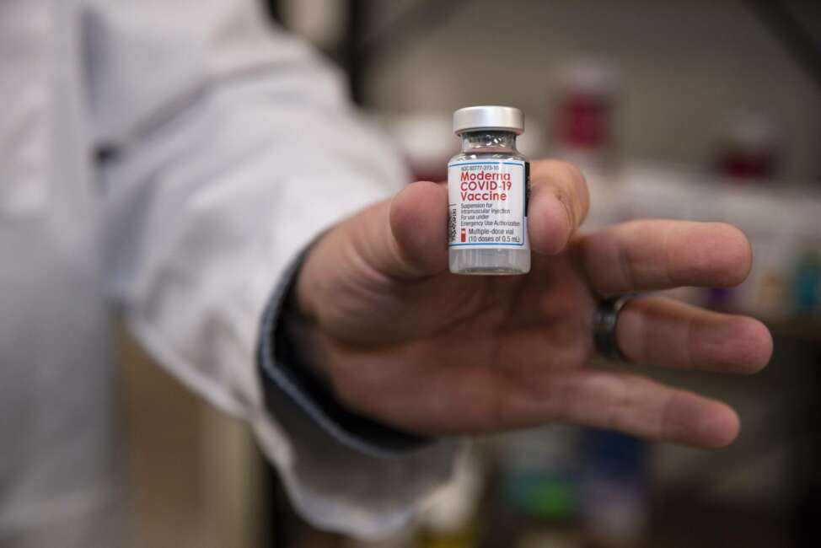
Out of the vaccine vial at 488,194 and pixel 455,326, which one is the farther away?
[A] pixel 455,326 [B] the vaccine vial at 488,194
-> A
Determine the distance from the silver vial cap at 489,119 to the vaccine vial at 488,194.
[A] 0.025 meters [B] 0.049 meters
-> A
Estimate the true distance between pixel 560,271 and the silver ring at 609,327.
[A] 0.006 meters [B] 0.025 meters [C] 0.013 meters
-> B
